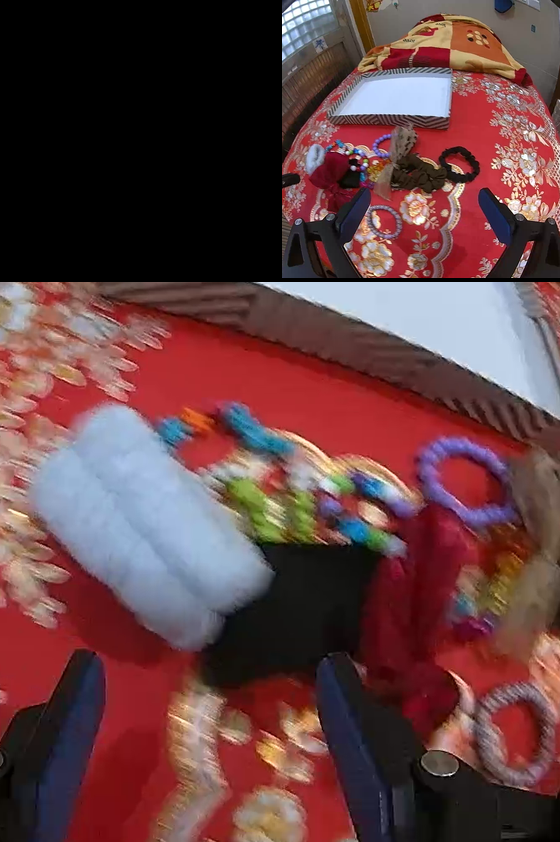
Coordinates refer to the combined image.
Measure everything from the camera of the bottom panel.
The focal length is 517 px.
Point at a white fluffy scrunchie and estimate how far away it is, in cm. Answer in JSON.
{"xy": [143, 534], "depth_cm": 15.9}
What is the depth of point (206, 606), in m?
0.16
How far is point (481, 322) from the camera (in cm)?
33.6
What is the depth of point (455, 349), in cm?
30.9
